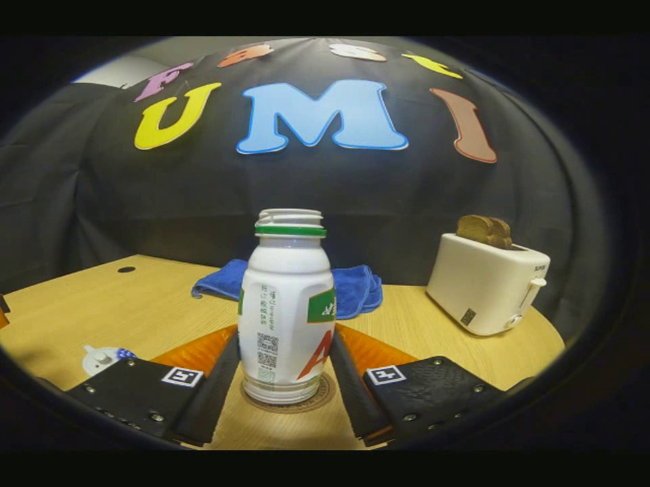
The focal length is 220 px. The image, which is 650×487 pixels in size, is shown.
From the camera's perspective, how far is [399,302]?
36.5 cm

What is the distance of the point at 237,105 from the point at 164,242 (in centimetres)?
46.5

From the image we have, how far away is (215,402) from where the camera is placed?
0.06 meters

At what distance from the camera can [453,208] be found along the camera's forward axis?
16.67 inches

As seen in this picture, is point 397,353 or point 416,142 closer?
point 397,353

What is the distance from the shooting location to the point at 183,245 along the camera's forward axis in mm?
506

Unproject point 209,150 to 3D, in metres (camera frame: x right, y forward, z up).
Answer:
(-0.258, 0.440, 0.264)

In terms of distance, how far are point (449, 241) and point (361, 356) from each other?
1.026 feet

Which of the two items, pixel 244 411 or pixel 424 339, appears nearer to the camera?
pixel 244 411

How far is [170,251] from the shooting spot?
51.6cm

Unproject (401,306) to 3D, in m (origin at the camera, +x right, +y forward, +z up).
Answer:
(0.134, 0.352, -0.114)

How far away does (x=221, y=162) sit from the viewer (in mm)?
446

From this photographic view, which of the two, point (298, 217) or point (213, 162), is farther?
point (213, 162)

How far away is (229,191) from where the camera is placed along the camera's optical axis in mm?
460

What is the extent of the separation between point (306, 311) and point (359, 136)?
16.90 inches

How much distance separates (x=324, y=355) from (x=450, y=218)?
0.43 m

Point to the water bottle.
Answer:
[287, 304]

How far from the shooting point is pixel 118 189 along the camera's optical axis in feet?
1.53
